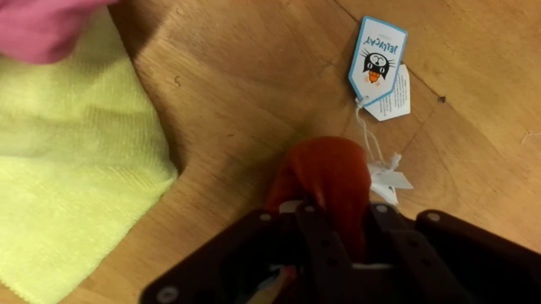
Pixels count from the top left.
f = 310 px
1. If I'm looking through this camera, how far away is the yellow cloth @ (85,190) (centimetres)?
16.7 cm
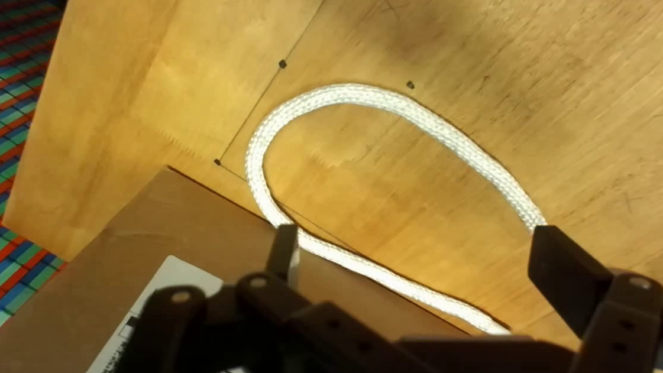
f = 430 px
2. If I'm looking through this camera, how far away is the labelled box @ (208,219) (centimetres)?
34.2 cm
